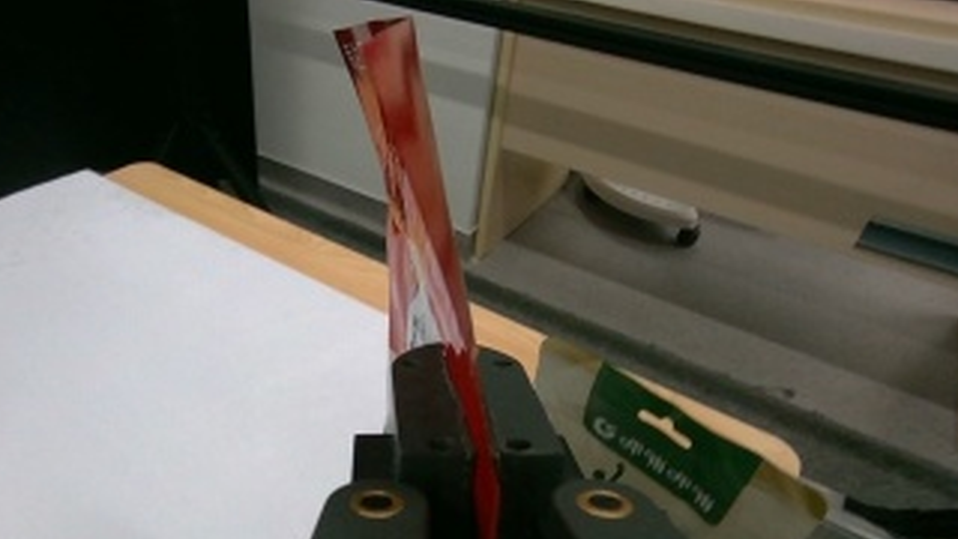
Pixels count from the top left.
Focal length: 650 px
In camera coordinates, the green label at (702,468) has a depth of 268 mm.
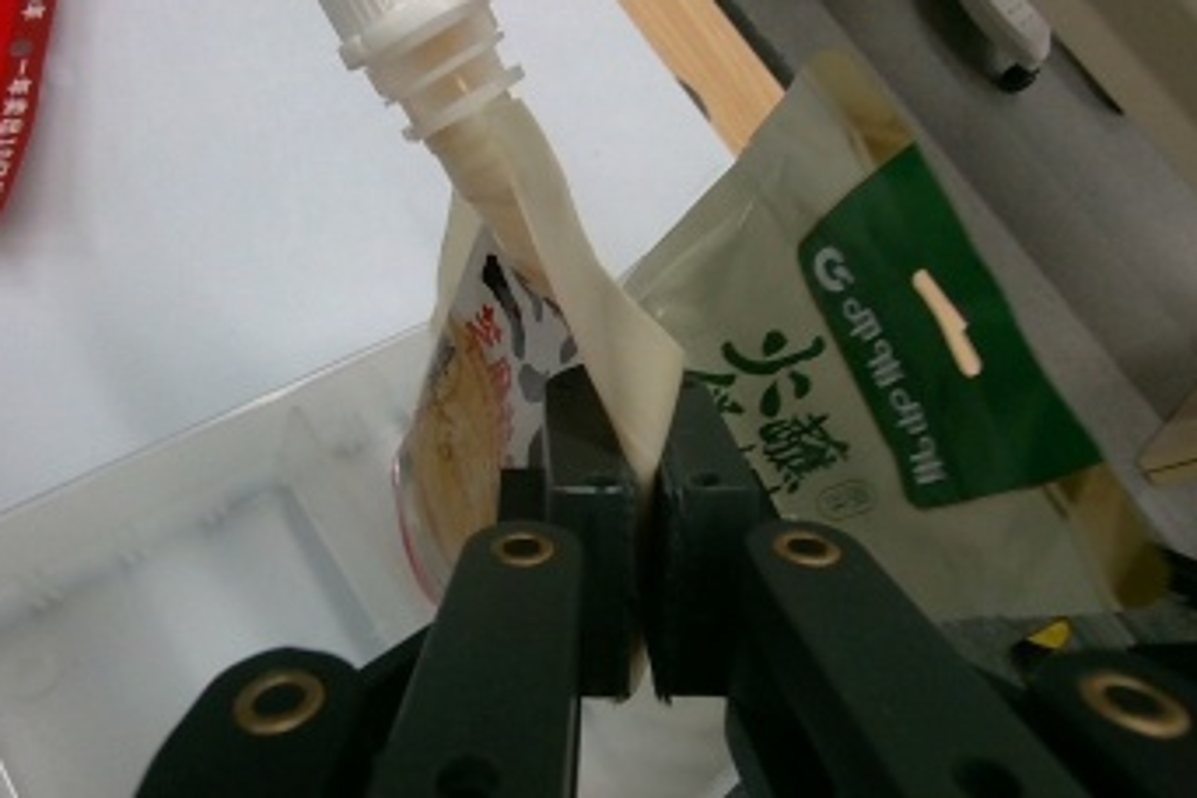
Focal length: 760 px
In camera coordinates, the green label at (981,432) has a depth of 160 mm.
